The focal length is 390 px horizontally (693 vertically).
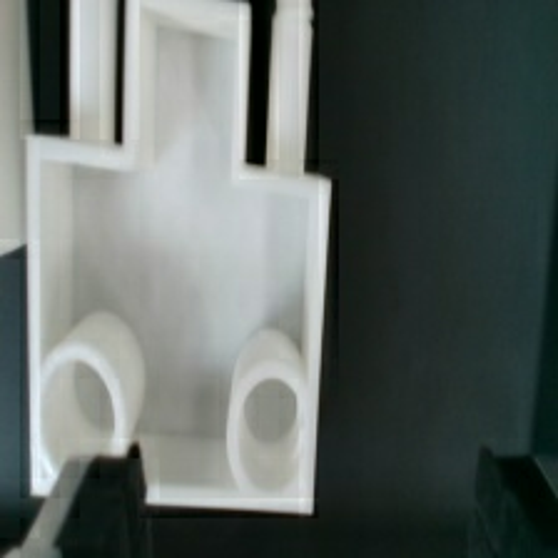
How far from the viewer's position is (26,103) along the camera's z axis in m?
0.152

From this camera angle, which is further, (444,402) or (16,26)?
(444,402)

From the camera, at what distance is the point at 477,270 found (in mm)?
173

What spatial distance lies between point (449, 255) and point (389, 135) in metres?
0.040

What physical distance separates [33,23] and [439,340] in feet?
0.593

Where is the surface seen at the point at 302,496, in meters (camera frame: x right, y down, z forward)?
(0.007, 0.046, 0.145)

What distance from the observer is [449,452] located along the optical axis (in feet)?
0.595

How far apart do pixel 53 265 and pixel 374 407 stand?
5.26 inches

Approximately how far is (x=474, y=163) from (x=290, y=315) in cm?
8.6

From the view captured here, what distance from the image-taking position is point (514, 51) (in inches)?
6.47

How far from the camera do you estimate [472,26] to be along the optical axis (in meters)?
0.162

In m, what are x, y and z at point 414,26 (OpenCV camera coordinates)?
(0.054, -0.057, 0.160)

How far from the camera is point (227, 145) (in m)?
0.159

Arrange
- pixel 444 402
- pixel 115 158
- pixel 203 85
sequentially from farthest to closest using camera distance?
pixel 444 402
pixel 203 85
pixel 115 158

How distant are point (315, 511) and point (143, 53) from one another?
0.129 metres

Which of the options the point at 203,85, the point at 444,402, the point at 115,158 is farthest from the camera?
the point at 444,402

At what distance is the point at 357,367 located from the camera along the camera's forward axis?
174 millimetres

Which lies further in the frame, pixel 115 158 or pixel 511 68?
pixel 511 68

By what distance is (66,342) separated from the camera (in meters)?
0.138

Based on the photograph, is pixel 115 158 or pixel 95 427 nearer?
pixel 115 158

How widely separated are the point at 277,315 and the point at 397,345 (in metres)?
0.054

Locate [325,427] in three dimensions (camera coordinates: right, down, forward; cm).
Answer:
(1.9, 3.8, 17.5)

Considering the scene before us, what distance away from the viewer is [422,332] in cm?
17.4
